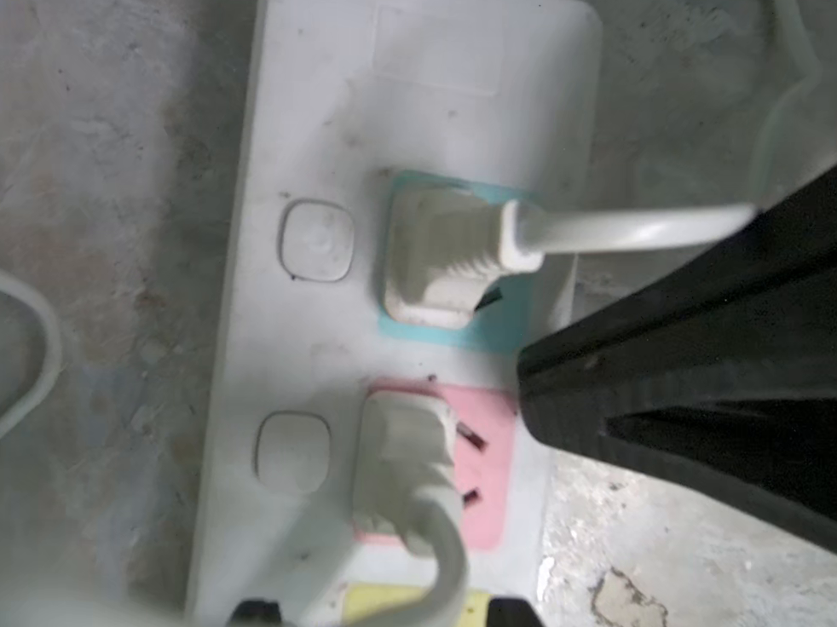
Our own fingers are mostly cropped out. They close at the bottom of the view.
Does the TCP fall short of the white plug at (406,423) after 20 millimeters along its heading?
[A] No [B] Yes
[B] Yes
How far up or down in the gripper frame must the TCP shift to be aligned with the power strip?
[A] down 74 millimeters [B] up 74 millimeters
[B] up 74 millimeters
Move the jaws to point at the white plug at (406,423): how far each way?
Right 4 millimeters, up 14 millimeters.
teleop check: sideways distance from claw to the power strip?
Right 7 millimeters.
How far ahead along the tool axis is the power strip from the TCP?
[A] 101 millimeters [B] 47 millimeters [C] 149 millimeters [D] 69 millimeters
[D] 69 millimeters
